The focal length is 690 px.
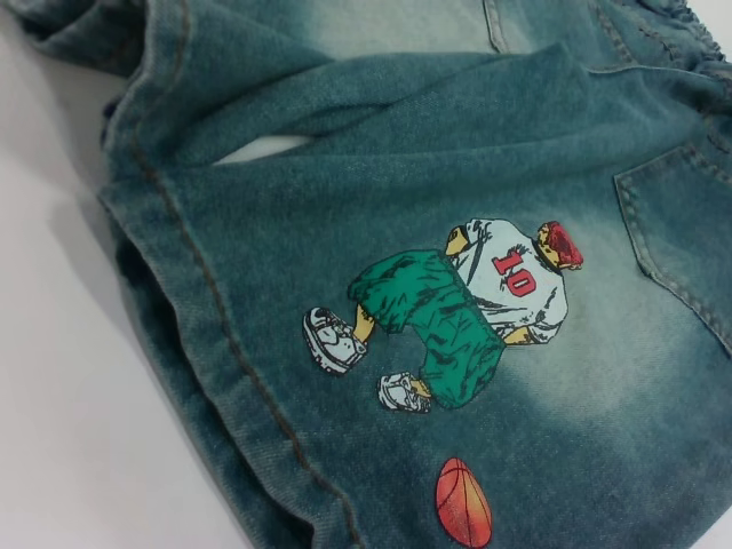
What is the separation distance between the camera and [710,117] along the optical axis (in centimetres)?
48.6

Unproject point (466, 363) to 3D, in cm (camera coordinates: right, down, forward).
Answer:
(4.0, 3.1, 25.9)

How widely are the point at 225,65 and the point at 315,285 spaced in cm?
7.6

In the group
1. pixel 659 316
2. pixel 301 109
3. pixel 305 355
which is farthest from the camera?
pixel 659 316

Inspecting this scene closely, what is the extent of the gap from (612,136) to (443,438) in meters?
0.202

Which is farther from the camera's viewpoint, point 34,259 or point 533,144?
point 533,144

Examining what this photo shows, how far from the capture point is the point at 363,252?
0.256 m

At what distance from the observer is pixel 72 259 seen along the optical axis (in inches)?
7.81

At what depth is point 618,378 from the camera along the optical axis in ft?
1.003

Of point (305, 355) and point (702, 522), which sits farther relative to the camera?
point (702, 522)

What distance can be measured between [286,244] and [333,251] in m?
0.020

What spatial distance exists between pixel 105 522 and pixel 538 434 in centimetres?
15.8

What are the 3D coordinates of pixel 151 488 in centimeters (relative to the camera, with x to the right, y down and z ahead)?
(-5.3, 5.4, 18.2)

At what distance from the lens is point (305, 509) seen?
199 millimetres

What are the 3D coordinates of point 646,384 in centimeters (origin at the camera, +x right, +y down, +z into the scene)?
(12.9, 4.8, 31.5)

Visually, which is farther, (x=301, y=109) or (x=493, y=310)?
(x=493, y=310)

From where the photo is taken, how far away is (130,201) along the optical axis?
0.205m

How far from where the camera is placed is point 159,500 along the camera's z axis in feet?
0.595

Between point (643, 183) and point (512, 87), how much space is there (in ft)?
0.414

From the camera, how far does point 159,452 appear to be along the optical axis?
0.614 feet

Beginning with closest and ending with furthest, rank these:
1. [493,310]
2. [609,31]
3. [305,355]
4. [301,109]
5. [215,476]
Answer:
[215,476], [305,355], [301,109], [493,310], [609,31]

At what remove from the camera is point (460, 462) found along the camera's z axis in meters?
0.236
